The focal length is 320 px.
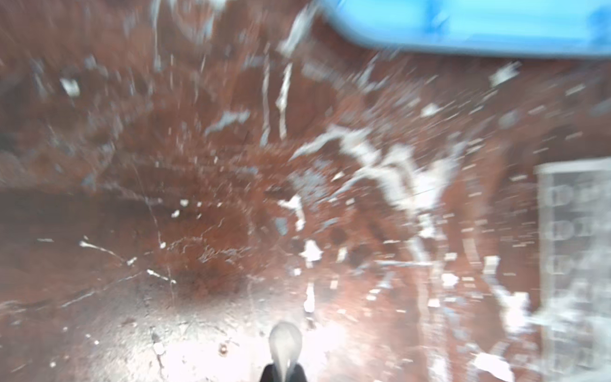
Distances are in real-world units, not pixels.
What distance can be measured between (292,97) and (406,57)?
0.07m

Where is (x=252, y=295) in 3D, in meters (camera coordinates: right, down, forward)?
(-0.026, 0.048, 0.152)

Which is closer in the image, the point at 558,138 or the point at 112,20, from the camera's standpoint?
the point at 112,20

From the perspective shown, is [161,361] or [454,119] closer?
[161,361]

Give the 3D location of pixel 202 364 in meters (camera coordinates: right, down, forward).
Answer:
(-0.050, 0.078, 0.146)

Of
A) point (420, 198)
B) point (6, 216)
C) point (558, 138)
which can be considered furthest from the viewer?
point (558, 138)

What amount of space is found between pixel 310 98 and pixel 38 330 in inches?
6.16

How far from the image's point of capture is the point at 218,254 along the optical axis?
0.15 m

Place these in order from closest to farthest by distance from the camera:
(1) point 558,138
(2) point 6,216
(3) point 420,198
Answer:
(2) point 6,216 < (3) point 420,198 < (1) point 558,138

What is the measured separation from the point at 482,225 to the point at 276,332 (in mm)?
129

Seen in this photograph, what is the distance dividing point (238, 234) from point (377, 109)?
0.302 feet

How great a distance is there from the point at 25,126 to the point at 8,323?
7.8 cm

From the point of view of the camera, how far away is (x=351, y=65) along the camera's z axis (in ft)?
0.54

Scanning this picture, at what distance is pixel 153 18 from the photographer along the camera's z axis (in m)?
0.14

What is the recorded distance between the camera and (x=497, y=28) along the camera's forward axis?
0.18m

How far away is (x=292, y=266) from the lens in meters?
0.16

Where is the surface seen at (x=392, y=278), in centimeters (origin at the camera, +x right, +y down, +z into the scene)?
(4.6, 4.5, 17.2)

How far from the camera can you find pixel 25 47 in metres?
0.12

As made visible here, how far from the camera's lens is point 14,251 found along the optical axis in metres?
0.12

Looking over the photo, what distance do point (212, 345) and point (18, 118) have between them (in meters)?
0.12

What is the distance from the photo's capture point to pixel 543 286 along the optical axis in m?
0.20

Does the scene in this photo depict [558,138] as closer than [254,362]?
No

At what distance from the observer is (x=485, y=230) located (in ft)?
0.62
